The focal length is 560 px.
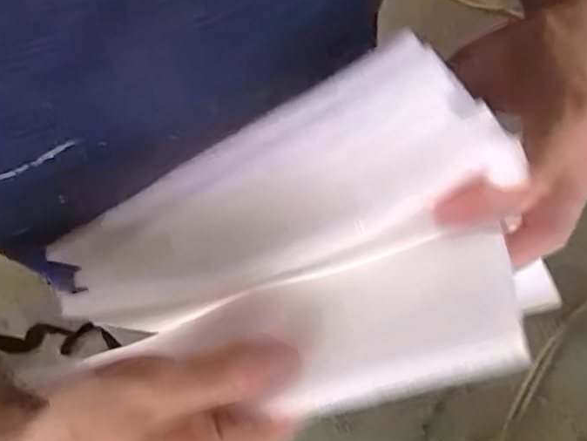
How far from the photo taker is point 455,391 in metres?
1.357

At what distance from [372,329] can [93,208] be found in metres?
0.149

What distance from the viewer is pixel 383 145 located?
230mm

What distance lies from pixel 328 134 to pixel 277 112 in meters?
0.025

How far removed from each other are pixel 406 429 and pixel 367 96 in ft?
4.018

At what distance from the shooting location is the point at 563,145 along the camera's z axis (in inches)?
8.91

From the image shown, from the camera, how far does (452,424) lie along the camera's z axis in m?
1.335

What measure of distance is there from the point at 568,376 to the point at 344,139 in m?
1.397

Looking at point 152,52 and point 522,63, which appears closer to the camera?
point 152,52

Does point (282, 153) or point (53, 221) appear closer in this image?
point (282, 153)

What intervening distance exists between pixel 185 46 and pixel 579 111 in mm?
159

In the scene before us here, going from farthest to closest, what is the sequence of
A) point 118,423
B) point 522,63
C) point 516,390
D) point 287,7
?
point 516,390 > point 522,63 > point 287,7 > point 118,423

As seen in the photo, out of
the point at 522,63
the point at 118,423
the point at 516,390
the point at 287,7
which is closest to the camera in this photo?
the point at 118,423

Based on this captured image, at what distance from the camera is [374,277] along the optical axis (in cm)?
24.9

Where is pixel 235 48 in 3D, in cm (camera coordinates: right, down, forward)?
(-2.4, -7.0, 22.6)

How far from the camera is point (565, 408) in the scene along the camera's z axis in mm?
1362

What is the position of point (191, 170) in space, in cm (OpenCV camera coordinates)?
(-4.9, -2.4, 26.3)

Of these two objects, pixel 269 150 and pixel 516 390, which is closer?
pixel 269 150

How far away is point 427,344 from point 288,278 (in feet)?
0.254

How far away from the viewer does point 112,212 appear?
0.926ft

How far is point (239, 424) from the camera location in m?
0.206

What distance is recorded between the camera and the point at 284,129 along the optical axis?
0.801ft

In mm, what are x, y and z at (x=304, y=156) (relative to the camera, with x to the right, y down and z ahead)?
(5, -28, 246)
